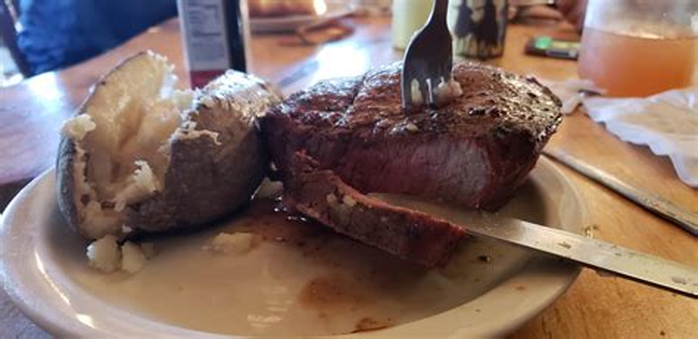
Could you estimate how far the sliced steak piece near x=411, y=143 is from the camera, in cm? around 37.4 centimeters
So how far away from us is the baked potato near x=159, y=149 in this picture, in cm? around 38.3 centimeters
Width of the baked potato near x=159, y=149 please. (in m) around 0.072 meters
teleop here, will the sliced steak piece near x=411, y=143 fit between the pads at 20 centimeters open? yes
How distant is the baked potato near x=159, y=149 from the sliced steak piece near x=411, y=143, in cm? around 10.2 centimeters
